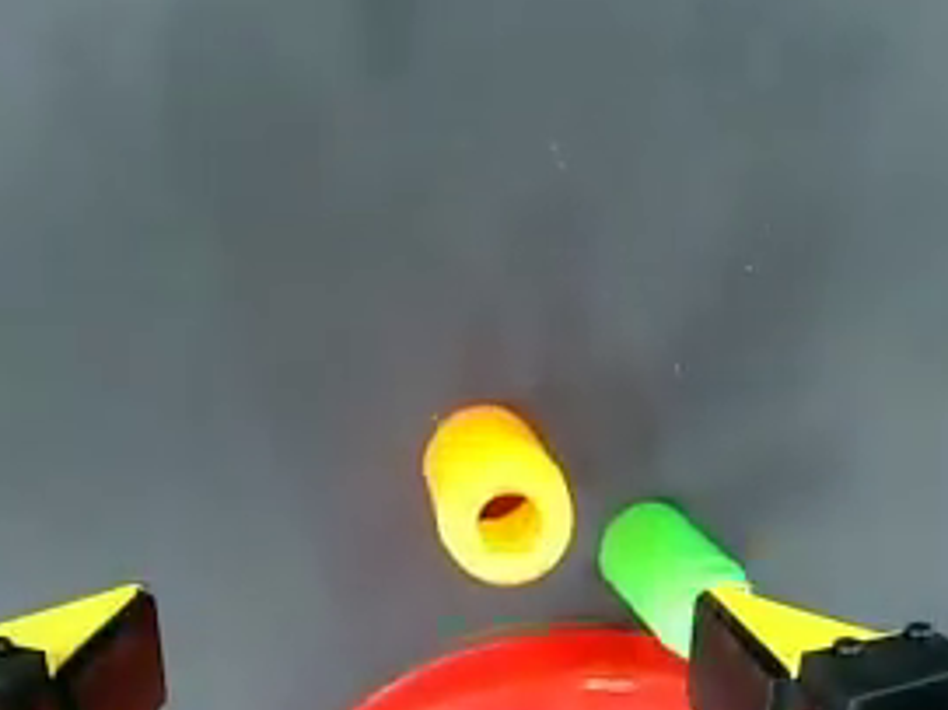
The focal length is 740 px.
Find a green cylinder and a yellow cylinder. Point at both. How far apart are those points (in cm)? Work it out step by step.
Green cylinder: at (659, 557), depth ~ 16.8 cm
Yellow cylinder: at (498, 484), depth ~ 14.5 cm
Offset across the image ~ 4.7 cm
Depth offset = 16.8 - 14.5 = 2.3 cm
Distance = sqrt(offset across the image**2 + depth offset**2) = sqrt(4.7**2 + 2.3**2) = 5.2 cm
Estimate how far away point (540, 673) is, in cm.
18.4
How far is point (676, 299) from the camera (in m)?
0.20
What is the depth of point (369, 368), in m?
0.20
